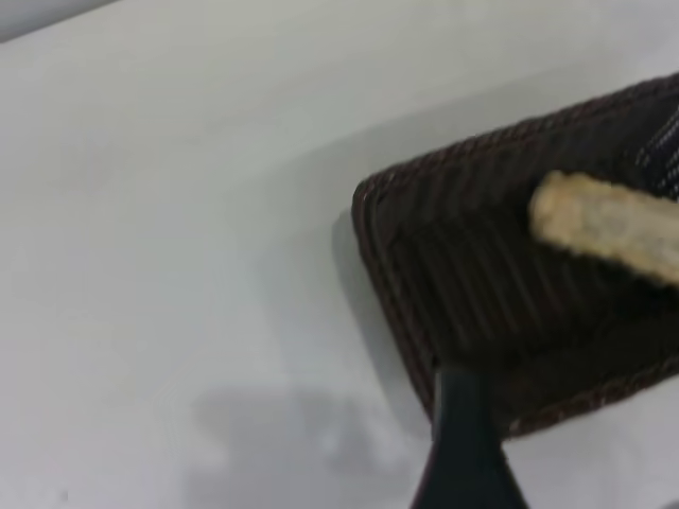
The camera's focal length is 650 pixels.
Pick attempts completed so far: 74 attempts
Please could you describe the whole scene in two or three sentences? A dark brown or black basket with a braided-looking rim rests at an angle on a plain white surface. Inside it is a pale, golden-brown item that looks like a piece of bread, running out of view on the right. A blurry dark shape, probably part of the gripper, pokes in from the bottom edge, and soft shadows fall across the surface.
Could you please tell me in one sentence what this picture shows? A dark woven-looking basket with a pale golden, bread-like item in it sits on a white surface, partly cut off by the right edge of the picture.
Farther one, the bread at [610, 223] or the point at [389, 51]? The point at [389, 51]
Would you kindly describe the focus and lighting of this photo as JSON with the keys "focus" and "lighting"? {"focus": "soft and somewhat blurry", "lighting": "diffuse, with soft shadows on the pale surface"}
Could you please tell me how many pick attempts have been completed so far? So far, 74 attempts have been completed.
